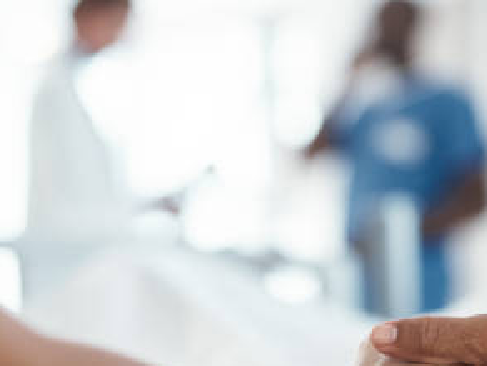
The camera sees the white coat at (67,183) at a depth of 348.6 centimeters.
